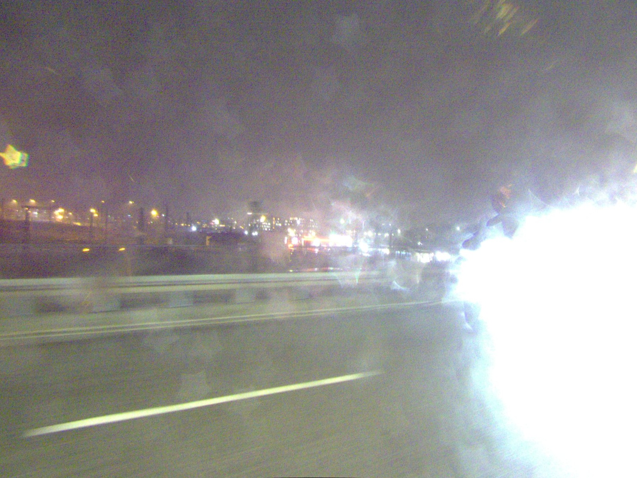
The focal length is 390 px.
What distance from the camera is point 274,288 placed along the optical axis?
30.3 feet

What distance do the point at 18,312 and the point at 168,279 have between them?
2.39 m

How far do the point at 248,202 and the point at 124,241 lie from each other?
12.5 meters

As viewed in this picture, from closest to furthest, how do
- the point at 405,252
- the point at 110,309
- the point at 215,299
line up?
the point at 110,309, the point at 215,299, the point at 405,252

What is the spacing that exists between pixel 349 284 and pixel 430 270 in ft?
7.43

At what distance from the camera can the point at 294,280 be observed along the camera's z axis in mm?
8722

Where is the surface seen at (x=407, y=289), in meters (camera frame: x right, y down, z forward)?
(2.41, 1.31, 10.52)

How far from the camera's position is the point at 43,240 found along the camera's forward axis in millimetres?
9023

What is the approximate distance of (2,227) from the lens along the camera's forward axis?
33195 mm

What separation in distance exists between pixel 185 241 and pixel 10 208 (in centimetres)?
3211

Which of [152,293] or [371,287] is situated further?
[371,287]

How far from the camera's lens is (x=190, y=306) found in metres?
7.68

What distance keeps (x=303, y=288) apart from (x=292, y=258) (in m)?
2.09

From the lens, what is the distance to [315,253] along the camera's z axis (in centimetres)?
1240

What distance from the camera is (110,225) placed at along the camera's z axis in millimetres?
23381

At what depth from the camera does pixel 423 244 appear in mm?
14848

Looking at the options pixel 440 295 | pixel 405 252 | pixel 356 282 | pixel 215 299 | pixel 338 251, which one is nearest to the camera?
pixel 215 299

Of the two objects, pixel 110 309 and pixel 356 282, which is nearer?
pixel 110 309

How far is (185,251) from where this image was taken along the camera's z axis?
34.3ft

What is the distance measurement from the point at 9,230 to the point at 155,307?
32.9 m

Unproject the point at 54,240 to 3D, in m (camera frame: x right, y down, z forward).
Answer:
(-6.13, 0.04, 9.09)

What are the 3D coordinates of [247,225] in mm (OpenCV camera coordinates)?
(-3987, -729, 22031)

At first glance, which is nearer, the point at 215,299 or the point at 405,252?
the point at 215,299
